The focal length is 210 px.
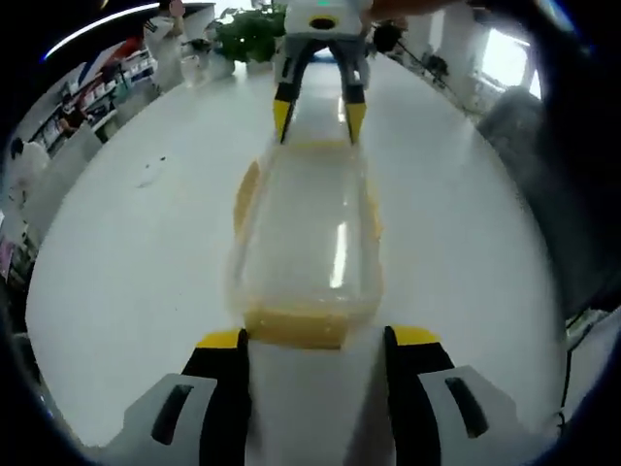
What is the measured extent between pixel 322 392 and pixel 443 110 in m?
0.545

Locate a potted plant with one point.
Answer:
(249, 34)

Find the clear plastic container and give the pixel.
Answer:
(307, 233)

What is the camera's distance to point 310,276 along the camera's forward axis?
14.6 cm

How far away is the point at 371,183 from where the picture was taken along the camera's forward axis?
0.201 metres

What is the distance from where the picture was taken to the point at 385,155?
0.228 m

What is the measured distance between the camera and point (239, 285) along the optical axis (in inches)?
5.62

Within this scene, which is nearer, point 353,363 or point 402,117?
point 353,363

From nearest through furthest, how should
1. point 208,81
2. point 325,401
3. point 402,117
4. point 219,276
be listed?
1. point 325,401
2. point 219,276
3. point 402,117
4. point 208,81

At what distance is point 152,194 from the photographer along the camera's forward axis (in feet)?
0.674

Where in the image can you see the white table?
(125,282)

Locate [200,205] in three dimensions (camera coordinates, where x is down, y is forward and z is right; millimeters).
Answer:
(-29, 190, -122)

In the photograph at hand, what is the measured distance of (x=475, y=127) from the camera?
315mm

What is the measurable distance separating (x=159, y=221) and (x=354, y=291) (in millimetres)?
212

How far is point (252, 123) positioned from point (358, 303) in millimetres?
296

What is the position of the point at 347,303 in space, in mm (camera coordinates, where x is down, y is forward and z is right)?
(48, 135, 22)

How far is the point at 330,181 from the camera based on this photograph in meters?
0.197

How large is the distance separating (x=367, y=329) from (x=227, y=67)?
877 millimetres

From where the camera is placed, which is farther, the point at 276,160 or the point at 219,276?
the point at 276,160

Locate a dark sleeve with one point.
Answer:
(562,175)

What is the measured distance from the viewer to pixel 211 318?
12.9 cm
